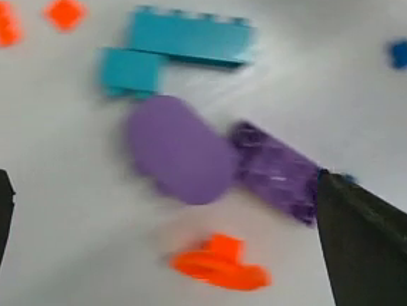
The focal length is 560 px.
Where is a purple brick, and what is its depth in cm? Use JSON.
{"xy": [279, 174], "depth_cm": 29.6}
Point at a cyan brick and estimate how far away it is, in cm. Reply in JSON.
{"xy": [188, 36], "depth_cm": 28.3}
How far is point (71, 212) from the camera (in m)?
0.310
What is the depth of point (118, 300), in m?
0.311
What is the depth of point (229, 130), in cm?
31.4
